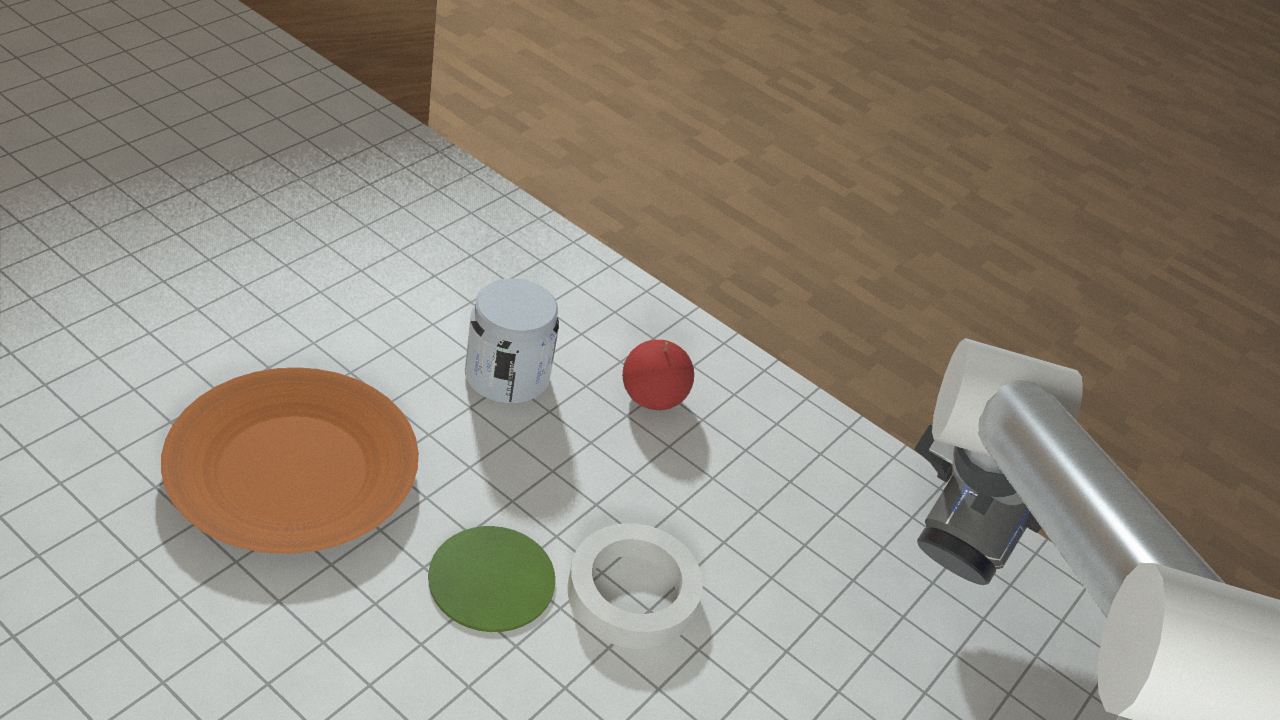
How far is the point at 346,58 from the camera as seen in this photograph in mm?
2213

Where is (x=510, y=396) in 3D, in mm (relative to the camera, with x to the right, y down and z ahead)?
(-121, 34, 1191)

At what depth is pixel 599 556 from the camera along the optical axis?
3.516 feet

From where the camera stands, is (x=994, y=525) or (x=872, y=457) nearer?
(x=994, y=525)

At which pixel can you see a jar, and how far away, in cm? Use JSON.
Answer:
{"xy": [511, 340], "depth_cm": 114.7}

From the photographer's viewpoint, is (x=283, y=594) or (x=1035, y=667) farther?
(x=1035, y=667)

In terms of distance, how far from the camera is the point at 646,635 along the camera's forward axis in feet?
3.342

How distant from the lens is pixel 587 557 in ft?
3.473

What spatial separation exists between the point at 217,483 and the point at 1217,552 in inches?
71.20

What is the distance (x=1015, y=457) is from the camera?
0.760 metres

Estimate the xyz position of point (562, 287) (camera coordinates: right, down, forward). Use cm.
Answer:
(-8.1, -7.6, 134.1)

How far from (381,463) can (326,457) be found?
1.91 inches

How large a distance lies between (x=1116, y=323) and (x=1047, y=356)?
23.0 centimetres

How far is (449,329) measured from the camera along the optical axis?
1265 mm

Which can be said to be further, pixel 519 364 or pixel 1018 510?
pixel 519 364

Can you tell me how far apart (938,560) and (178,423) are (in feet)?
2.164

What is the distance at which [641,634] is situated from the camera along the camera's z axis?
3.337ft

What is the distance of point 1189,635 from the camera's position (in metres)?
0.544
